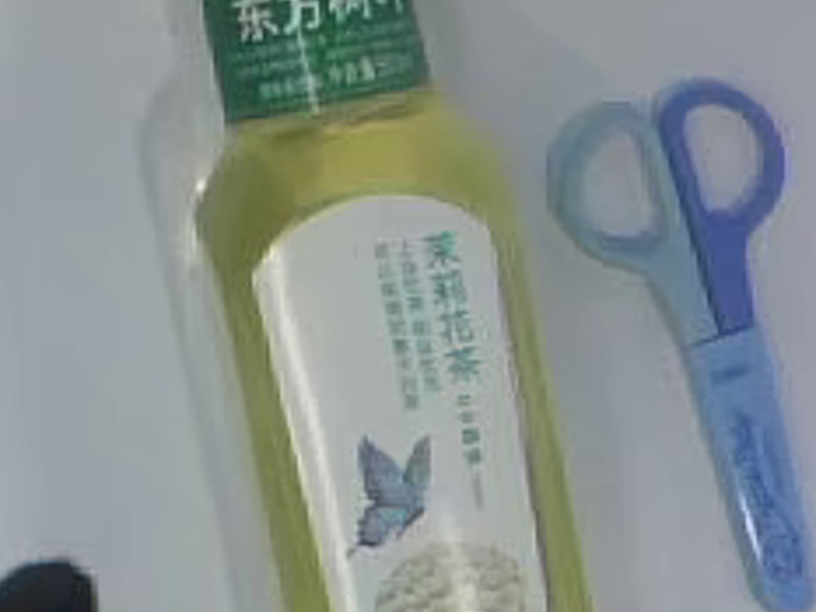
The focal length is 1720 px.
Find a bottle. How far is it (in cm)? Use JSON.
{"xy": [355, 215], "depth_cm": 31.2}
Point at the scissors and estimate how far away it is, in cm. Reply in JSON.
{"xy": [688, 253], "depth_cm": 38.1}
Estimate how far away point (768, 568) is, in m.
0.388
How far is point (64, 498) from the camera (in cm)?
36.6
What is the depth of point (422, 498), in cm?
31.6
